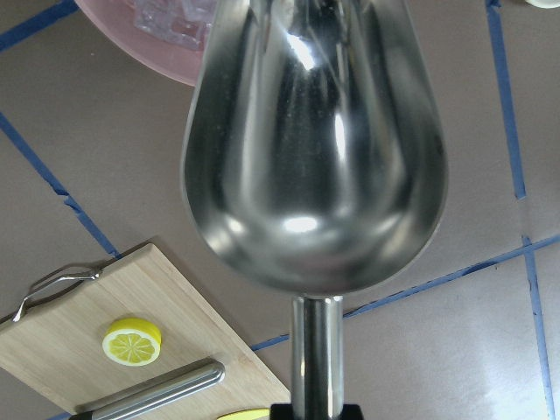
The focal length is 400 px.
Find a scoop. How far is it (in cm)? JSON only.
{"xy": [316, 170], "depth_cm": 9.6}
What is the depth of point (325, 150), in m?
0.095
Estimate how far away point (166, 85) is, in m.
0.327
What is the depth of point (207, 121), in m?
0.106
